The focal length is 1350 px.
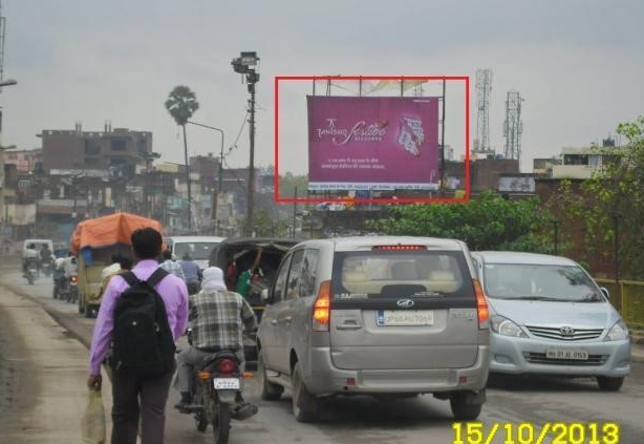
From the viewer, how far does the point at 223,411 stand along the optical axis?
39.6 feet

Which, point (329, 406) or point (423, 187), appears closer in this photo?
point (329, 406)

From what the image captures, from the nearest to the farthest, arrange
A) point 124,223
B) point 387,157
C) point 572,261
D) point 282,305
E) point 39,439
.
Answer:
point 39,439
point 282,305
point 572,261
point 124,223
point 387,157

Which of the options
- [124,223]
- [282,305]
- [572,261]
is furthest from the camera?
[124,223]

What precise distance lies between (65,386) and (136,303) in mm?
9690

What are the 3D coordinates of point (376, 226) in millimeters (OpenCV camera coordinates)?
(2199, 171, 55124)

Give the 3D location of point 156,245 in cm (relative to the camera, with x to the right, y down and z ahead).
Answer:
(-108, 15, 882)

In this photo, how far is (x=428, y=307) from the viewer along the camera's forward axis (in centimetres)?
1323

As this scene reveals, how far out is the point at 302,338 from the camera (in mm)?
13671

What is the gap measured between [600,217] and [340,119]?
13.9 metres

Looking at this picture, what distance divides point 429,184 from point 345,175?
3.37 m

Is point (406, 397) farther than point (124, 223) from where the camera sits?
No

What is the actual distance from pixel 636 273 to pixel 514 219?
44.3ft

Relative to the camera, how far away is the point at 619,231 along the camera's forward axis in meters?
37.8

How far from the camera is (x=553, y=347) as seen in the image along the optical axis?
16.7m

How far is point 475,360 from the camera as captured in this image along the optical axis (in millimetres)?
13311

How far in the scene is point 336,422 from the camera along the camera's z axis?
13.9 meters

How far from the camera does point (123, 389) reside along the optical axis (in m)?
8.68

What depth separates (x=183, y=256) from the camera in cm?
3294

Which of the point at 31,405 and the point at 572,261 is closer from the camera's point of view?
the point at 31,405

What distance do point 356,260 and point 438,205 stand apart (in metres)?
38.2

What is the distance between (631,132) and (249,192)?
64.0ft

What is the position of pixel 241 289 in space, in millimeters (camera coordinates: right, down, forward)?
(-1250, 1046, 21094)
